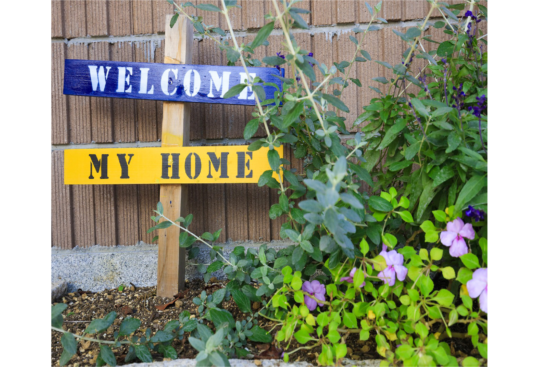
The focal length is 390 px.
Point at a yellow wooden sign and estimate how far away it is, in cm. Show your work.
Location: (165, 164)
Opposite edges: (63, 166), (282, 156)
Span in pixels = √((282 - 63)² + (166 - 156)²) = 219 px
True span ≈ 38.2 cm
Depth = focal length · true span / span in pixels = 390 · 38.2 / 219 = 68.0 cm
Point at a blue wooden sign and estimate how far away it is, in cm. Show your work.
Location: (164, 80)
Opposite edges: (63, 77), (282, 87)
Span in pixels = √((282 - 63)² + (87 - 77)²) = 219 px
True span ≈ 38.3 cm
Depth = focal length · true span / span in pixels = 390 · 38.3 / 219 = 68.2 cm
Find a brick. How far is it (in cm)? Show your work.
Location: (58, 97)
Opposite edges: (57, 43), (60, 143)
Span in pixels = √((60 - 57)² + (143 - 43)²) = 100 px
True span ≈ 19.9 cm
Depth = focal length · true span / span in pixels = 390 · 19.9 / 100 = 77.6 cm
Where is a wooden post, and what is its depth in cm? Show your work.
Location: (174, 138)
Opposite edges: (170, 296), (180, 15)
Span in pixels = √((180 - 170)² + (296 - 15)²) = 281 px
True span ≈ 49.7 cm
Depth = focal length · true span / span in pixels = 390 · 49.7 / 281 = 69.0 cm
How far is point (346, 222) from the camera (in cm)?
42.6
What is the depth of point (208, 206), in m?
0.756
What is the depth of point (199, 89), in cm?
67.8
